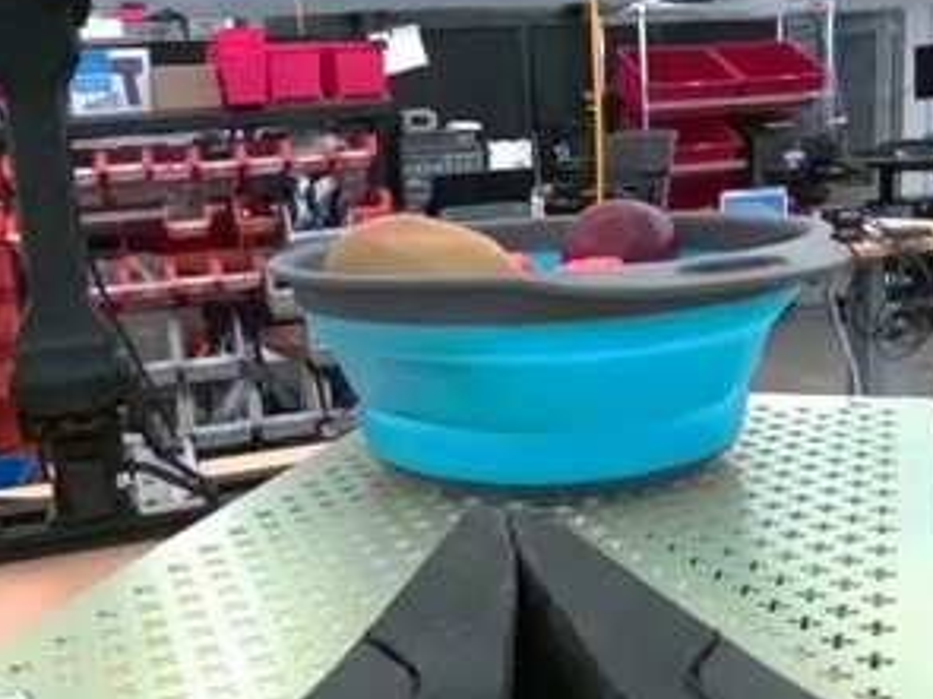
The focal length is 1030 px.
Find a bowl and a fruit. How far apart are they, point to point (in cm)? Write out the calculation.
Bowl: pixel (555, 381), depth ≈ 30.7 cm
Fruit: pixel (624, 229), depth ≈ 41.6 cm
Difference in the image plane ≈ 7.6 cm
Depth difference = 41.6 − 30.7 = 10.9 cm
Total distance = √(difference in the image plane² + depth difference²) = √(7.6² + 10.9²) = 13.3 cm
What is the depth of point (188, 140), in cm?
231.2
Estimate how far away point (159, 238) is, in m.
2.399
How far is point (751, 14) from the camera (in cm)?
539.8
